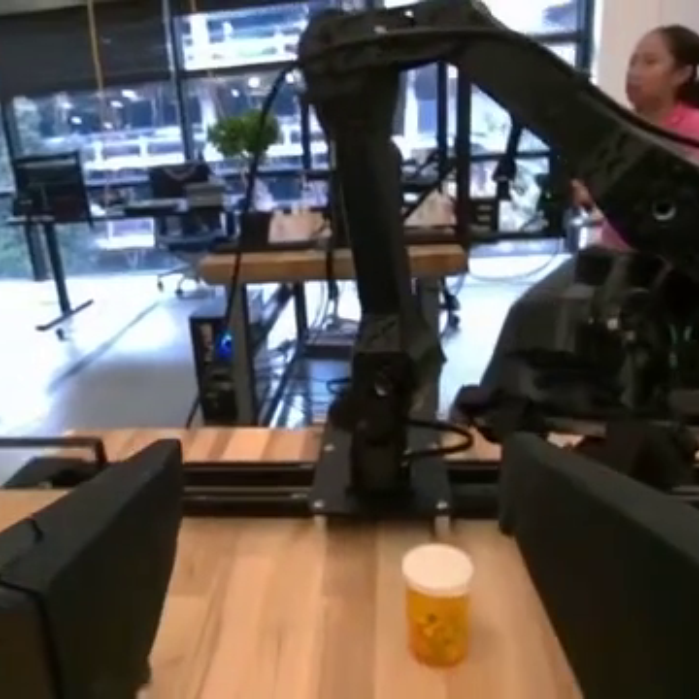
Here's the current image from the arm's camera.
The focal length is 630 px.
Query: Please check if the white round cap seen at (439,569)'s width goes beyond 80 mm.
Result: Nope
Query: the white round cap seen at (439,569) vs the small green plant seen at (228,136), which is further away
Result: The small green plant
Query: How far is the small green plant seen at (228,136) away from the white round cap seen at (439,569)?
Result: 69.4 in
